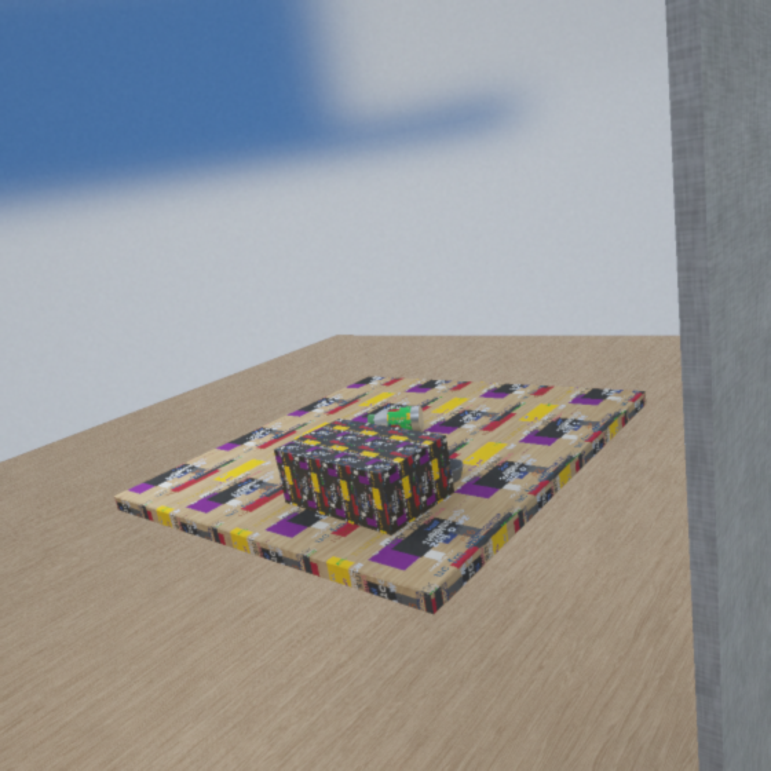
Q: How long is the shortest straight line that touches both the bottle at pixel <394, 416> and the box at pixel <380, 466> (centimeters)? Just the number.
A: 14
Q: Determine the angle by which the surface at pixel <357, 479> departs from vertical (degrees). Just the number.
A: 0
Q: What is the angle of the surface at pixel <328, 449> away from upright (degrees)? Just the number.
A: 90
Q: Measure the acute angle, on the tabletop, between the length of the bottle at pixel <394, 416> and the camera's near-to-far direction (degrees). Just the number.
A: 75
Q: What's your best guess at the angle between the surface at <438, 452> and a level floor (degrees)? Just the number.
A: 90
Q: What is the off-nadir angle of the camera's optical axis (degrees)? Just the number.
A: 74
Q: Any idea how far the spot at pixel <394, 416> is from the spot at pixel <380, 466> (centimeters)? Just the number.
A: 36
